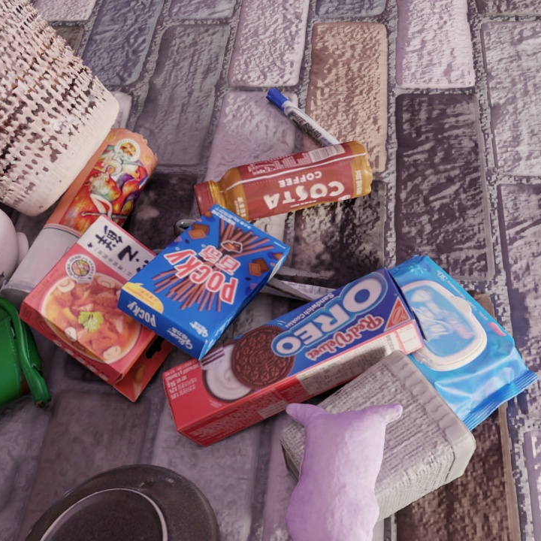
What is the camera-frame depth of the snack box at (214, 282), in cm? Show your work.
Edges: (250, 223), (156, 333)
True size across the line of sight: about 12.7 cm
Apparent size = sqrt((250 - 156)^2 + (333 - 223)^2) = 145 px
Focal length: about 690 px
Distance from the camera = focal length * true size / apparent size = 690 * 12.7 / 145 = 60.4 cm
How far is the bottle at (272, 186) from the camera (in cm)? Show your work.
Edges: (197, 205), (370, 166)
True size across the line of sight: about 18.0 cm
Apparent size = sqrt((370 - 197)^2 + (205 - 166)^2) = 177 px
Distance from the camera = focal length * true size / apparent size = 690 * 18.0 / 177 = 70.2 cm
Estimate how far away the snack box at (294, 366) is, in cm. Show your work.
Edges: (171, 413), (407, 305)
True size across the line of sight: about 21.1 cm
Apparent size = sqrt((407 - 171)^2 + (413 - 305)^2) = 260 px
Distance from the camera = focal length * true size / apparent size = 690 * 21.1 / 260 = 56.0 cm
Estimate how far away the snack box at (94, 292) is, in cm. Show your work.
Edges: (54, 265), (170, 352)
True size across the line of sight: about 12.9 cm
Apparent size = sqrt((170 - 54)^2 + (352 - 265)^2) = 145 px
Distance from the camera = focal length * true size / apparent size = 690 * 12.9 / 145 = 61.4 cm
